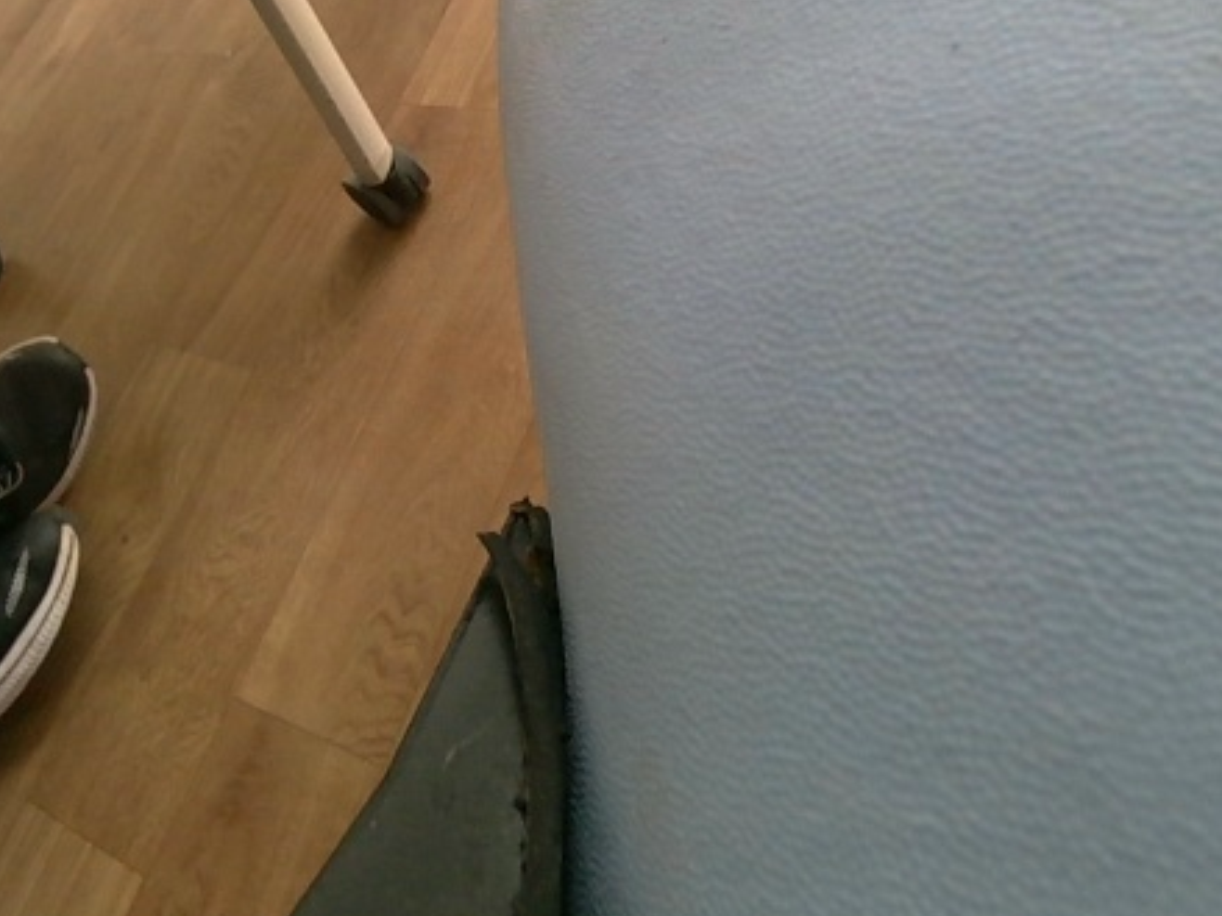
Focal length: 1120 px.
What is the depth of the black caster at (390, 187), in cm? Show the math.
True size: about 4.9 cm
Edges: (366, 212), (417, 161)
Apparent size = sqrt((417 - 366)^2 + (212 - 161)^2) = 72 px
Depth = focal length * true size / apparent size = 1120 * 4.9 / 72 = 76.2 cm
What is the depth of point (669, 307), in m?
0.07
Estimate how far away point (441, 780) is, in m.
0.07
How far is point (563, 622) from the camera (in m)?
0.07
